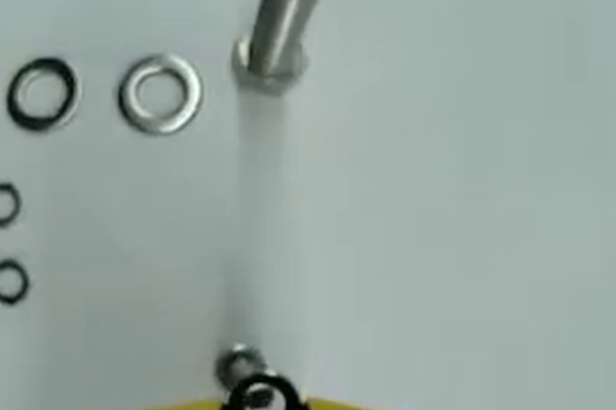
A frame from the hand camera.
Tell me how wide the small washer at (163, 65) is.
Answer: around 34 millimetres
